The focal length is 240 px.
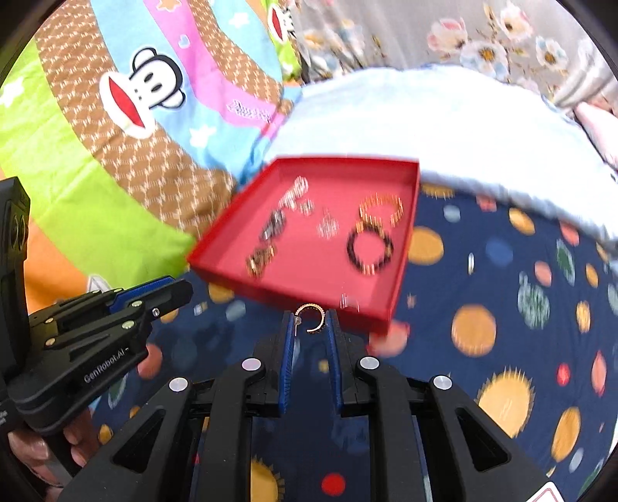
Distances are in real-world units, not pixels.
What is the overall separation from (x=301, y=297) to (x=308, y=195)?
21.5 centimetres

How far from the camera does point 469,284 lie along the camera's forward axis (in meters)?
0.212

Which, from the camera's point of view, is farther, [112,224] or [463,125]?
[463,125]

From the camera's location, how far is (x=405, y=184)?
323mm

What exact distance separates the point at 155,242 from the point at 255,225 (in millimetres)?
154

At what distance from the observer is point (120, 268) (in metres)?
0.252

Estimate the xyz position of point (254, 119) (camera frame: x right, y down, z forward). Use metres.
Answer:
(-0.124, -0.313, 0.456)

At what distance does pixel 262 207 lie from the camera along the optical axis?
377 millimetres

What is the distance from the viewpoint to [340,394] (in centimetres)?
7.0

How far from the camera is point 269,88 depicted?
0.511 m

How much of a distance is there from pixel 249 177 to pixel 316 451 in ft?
1.362

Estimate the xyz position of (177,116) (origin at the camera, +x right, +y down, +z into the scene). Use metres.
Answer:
(-0.266, -0.289, 0.363)

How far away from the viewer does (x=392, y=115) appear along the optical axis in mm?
437

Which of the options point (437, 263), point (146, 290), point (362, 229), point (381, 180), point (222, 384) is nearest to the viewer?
point (222, 384)

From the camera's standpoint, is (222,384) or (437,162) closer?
(222,384)

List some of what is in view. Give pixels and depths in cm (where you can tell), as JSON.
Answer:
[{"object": "blanket", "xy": [482, 290], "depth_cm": 20.4}, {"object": "gold hoop earring", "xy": [311, 319]}]

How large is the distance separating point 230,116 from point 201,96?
0.305 ft

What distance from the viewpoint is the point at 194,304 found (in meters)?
0.279
